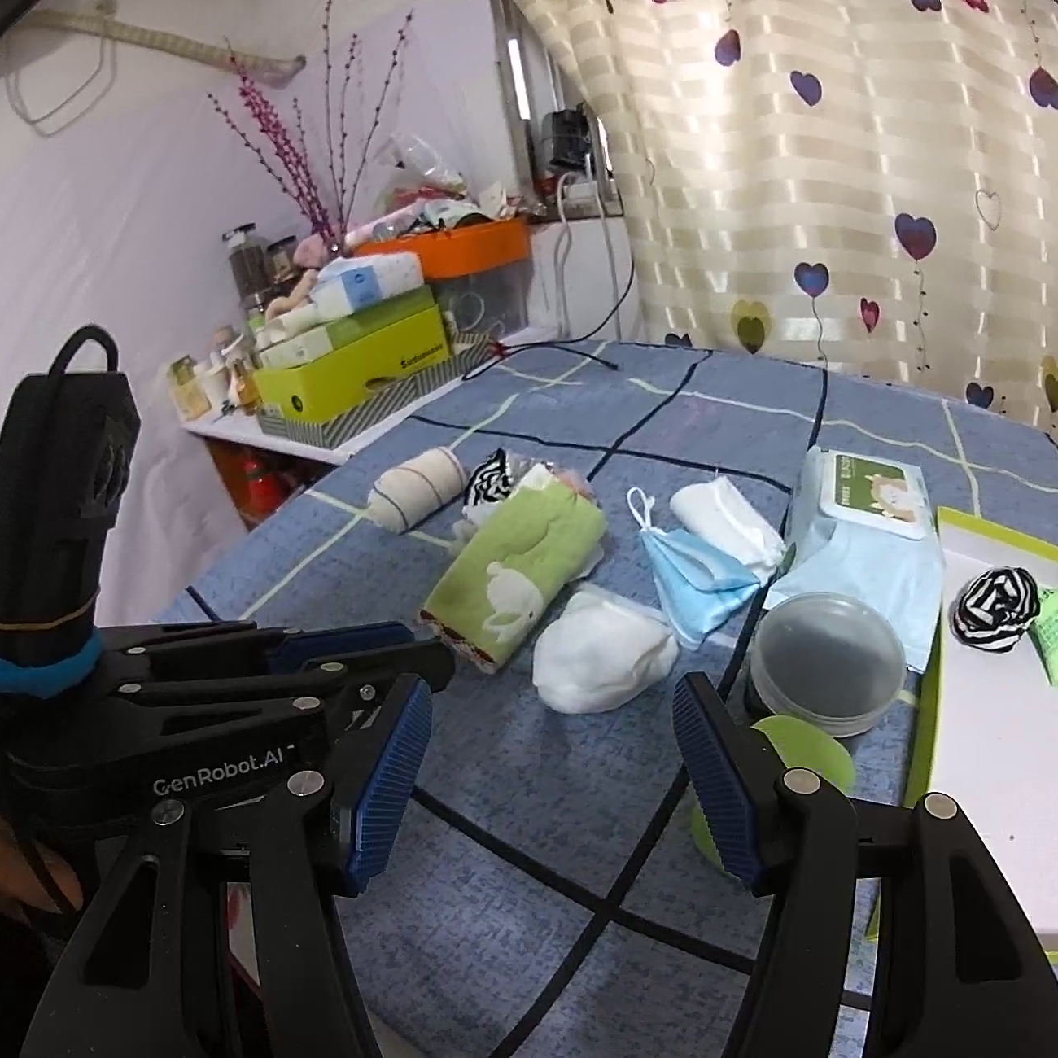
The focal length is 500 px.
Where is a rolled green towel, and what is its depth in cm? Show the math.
Pixel: (518, 570)
Edge pixels: (478, 529), (555, 598)
Size in pixels = √((555 − 478)² + (598 − 529)²) = 103 px
Physical size ≈ 5.8 cm
Distance from the camera = focal length × physical size / size in pixels = 500 × 5.8 / 103 = 28.2 cm
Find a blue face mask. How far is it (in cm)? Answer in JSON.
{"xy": [693, 583], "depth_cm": 26.5}
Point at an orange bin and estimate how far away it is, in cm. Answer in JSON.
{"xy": [461, 241], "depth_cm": 64.4}
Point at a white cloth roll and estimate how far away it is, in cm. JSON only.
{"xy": [730, 522], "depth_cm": 31.1}
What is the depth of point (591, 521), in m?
0.285
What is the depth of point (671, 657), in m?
0.238
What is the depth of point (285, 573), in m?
0.375
